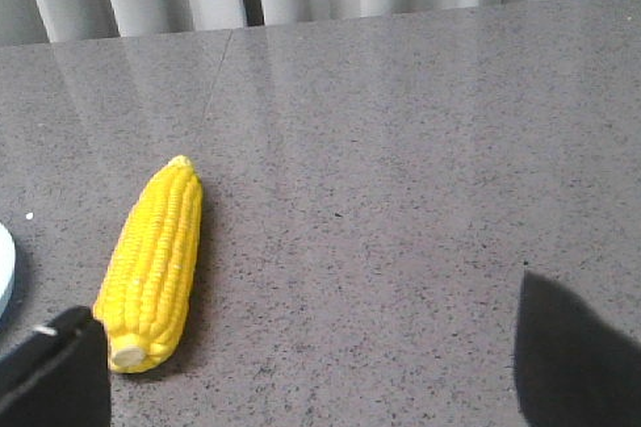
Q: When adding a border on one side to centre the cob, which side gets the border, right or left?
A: left
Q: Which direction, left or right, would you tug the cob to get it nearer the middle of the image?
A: right
